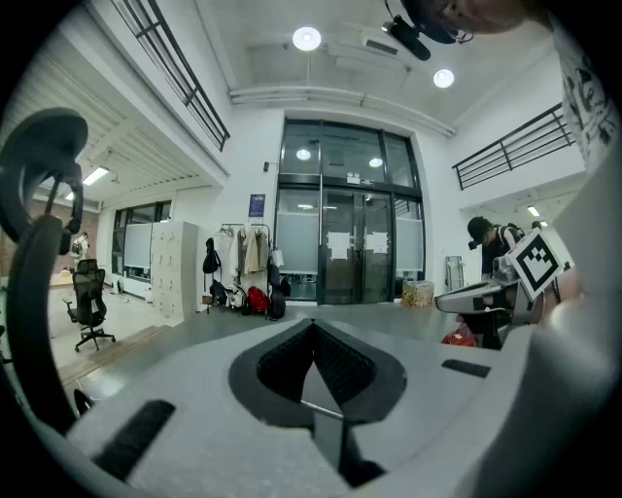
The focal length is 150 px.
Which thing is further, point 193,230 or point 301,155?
point 301,155

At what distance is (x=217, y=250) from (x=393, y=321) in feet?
10.960

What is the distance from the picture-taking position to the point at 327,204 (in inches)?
124.95

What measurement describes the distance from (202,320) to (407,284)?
13.210 feet

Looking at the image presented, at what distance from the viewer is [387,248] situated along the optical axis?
3.245 metres

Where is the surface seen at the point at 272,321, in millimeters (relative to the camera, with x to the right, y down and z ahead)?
(-624, 1184, 2135)

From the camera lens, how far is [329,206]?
3.179 metres

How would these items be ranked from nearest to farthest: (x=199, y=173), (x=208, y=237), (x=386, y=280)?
(x=199, y=173)
(x=208, y=237)
(x=386, y=280)

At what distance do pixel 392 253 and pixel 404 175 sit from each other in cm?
233.4

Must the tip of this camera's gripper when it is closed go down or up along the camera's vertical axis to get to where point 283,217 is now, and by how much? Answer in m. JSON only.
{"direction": "up", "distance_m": 0.695}

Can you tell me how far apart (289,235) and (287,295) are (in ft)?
4.204

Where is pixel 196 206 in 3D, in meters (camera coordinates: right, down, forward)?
(-2.469, -0.862, 2.613)

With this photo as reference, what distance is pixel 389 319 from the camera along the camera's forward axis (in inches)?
87.45

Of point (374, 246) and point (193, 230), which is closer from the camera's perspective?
point (193, 230)

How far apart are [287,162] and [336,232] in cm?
202.6

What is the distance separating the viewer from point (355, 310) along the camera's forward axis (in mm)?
2700

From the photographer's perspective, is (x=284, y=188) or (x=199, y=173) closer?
(x=199, y=173)

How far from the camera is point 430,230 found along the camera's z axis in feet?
10.366

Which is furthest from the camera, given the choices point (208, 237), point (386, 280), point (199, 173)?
point (386, 280)

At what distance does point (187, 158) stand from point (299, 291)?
3.149 metres

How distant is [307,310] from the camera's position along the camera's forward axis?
8.861 feet

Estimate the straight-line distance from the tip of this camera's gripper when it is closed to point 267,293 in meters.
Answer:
2.589

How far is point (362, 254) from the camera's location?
317.6cm

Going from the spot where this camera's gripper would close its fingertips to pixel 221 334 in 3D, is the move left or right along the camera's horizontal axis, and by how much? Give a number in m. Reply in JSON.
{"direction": "left", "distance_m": 1.188}

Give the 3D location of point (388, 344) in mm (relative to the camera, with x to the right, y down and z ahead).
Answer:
(911, 1174, 1446)

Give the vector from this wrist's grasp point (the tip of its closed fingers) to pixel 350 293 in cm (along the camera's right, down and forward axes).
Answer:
(84.2, 97.8, 300.5)

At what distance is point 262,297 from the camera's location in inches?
89.77
